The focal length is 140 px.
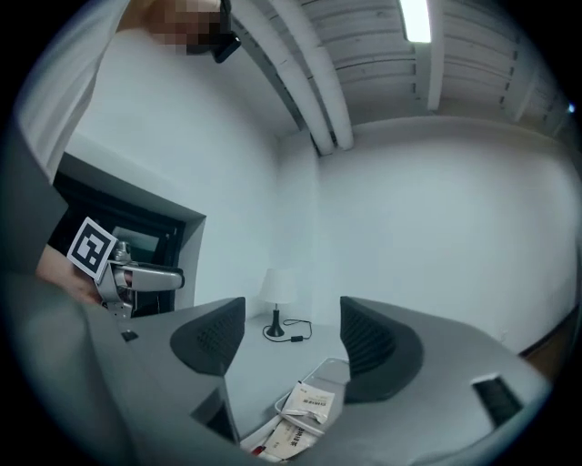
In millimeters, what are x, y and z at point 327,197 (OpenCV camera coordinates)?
(347, -313, 1274)

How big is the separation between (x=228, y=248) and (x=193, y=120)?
0.82 m

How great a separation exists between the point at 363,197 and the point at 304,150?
77.0cm

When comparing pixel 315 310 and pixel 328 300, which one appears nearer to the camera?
pixel 315 310

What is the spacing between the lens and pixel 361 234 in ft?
3.45

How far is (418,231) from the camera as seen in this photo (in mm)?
834

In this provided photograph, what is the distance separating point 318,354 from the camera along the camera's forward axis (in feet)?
1.49

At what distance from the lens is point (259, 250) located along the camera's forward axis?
1023 mm

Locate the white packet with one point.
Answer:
[308,401]

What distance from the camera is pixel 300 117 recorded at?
1.48 metres

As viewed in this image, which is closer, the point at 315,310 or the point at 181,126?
the point at 181,126

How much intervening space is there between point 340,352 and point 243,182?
1.16m

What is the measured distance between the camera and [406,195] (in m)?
0.93

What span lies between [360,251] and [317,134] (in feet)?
3.92

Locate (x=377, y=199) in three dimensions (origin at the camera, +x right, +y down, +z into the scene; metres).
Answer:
(0.740, -0.264, 1.051)

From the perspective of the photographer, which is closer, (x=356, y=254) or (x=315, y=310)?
(x=315, y=310)

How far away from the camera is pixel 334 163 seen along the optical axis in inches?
53.30

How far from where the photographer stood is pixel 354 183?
1191 mm
